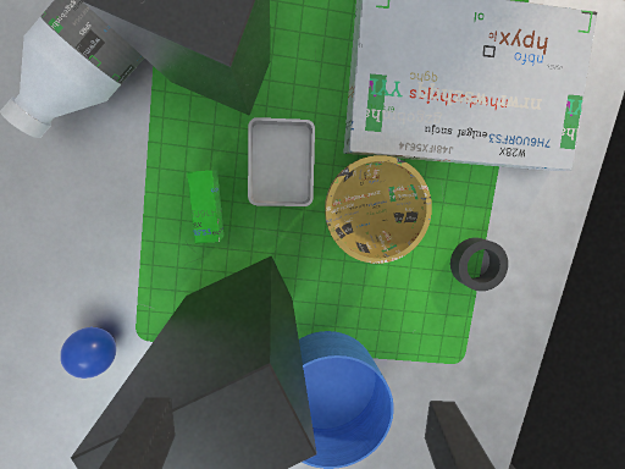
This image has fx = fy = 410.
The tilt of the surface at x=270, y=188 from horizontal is 0°.
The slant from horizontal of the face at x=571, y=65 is 0°.
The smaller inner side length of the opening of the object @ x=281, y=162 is 5 centimetres.
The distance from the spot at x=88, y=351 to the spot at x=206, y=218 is 15 centimetres.
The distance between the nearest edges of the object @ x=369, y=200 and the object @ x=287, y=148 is 1 centimetre.
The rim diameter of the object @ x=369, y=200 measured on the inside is 8 centimetres.
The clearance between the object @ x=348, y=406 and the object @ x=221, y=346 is 4 centimetres.
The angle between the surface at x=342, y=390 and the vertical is 90°.
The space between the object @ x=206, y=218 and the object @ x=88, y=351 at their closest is 11 centimetres.
